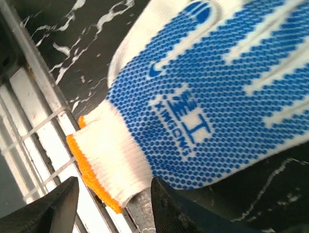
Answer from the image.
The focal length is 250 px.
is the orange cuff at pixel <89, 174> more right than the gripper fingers no
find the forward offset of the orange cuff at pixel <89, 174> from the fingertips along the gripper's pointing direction 33 millimeters
